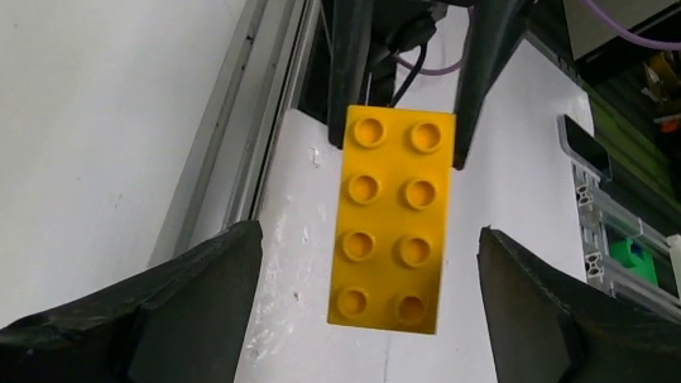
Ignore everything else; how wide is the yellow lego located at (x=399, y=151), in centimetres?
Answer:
It's about 3.1 cm across.
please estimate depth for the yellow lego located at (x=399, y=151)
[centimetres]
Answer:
The yellow lego located at (x=399, y=151) sits about 14.2 cm away.
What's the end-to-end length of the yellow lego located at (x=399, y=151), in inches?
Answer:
Probably 2.5 in.
